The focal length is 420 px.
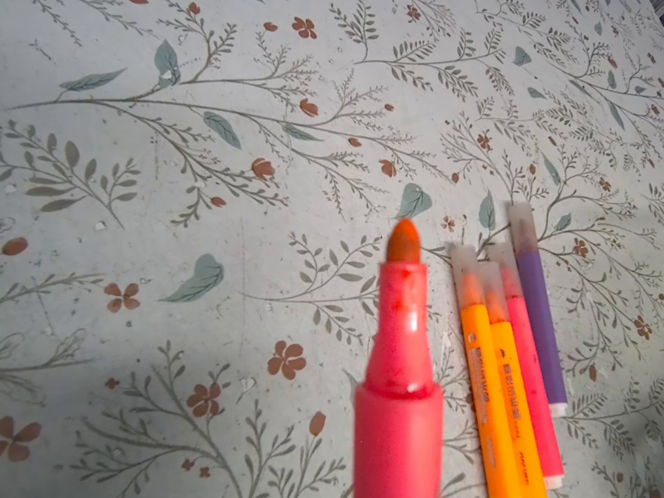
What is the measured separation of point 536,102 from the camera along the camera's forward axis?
36.0cm

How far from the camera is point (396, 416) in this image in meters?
0.063

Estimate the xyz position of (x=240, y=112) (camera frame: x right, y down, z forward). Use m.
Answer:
(-0.046, -0.066, 0.237)

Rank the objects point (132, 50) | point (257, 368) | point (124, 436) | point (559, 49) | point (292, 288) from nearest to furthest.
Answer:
point (124, 436), point (257, 368), point (292, 288), point (132, 50), point (559, 49)

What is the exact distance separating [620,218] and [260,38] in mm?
311

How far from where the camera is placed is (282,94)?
0.828 feet

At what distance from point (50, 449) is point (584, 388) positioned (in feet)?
0.887

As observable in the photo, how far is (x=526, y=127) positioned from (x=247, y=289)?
0.268m

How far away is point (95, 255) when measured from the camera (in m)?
0.180

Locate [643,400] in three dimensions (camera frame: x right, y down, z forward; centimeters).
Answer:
(21.6, 9.8, 25.5)

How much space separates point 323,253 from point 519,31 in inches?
12.78

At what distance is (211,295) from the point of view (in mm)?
189

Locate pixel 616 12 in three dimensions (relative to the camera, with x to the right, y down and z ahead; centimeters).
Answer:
(37.2, -28.8, 52.7)

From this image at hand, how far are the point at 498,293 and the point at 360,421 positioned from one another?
0.627 feet

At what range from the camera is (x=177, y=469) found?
0.156 meters

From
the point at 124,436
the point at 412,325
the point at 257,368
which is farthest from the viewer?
the point at 257,368

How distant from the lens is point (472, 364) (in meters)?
0.211

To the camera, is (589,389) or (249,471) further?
(589,389)

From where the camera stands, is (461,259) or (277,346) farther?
(461,259)

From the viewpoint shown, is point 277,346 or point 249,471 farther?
point 277,346

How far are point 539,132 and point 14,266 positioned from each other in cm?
35.0

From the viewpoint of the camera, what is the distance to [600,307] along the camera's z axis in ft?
0.917

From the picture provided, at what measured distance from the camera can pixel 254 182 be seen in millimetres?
221
